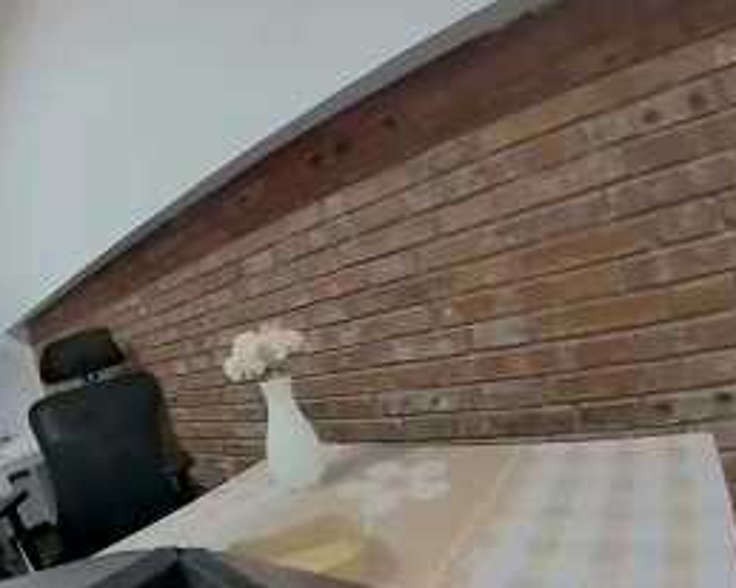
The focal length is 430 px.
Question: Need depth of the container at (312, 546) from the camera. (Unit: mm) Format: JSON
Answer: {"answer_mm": 528}

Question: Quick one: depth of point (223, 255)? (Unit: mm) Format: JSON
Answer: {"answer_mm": 1226}

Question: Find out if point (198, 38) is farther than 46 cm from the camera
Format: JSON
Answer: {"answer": true}

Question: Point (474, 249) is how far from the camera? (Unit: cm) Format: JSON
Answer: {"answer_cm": 91}

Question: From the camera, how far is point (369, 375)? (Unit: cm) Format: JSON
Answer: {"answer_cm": 105}

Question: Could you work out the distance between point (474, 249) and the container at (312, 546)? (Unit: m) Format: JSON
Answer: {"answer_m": 0.62}

